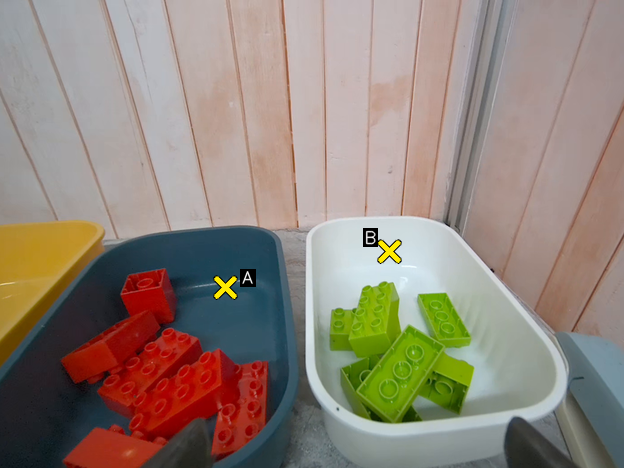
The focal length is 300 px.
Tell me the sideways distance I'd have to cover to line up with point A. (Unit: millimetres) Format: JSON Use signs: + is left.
{"left_mm": 141}
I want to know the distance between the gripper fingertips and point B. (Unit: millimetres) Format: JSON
{"answer_mm": 288}
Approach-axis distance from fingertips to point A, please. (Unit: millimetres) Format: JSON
{"answer_mm": 227}
